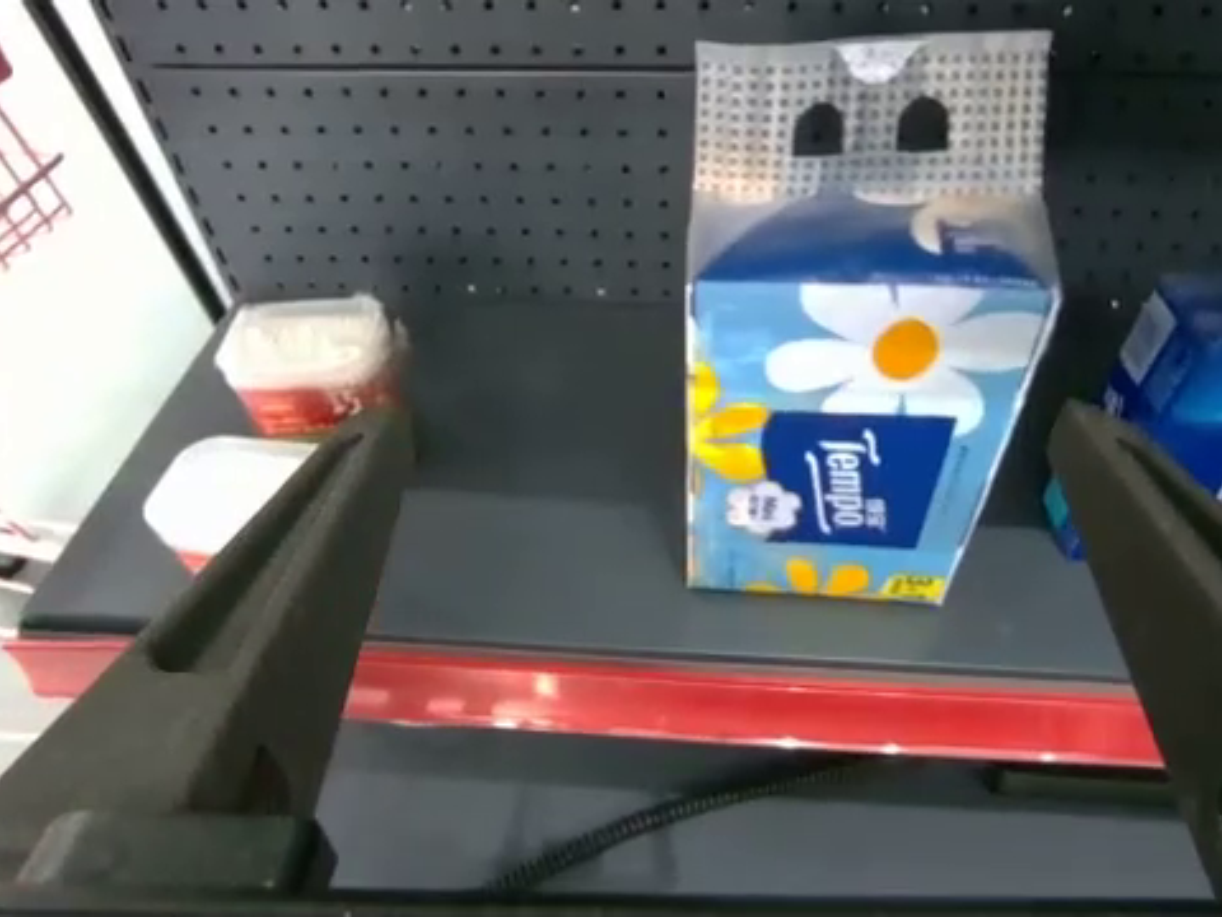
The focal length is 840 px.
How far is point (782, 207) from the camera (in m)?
0.322
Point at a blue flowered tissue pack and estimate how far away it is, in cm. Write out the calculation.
Location: (877, 284)
Edges: (688, 318), (1055, 318)
Span in the image = 1055 - 688 = 367 px
Real span ≈ 13.4 cm
Depth = focal length * real span / span in the image = 840 * 13.4 / 367 = 30.7 cm
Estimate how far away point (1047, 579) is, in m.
0.455
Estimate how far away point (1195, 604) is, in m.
0.093
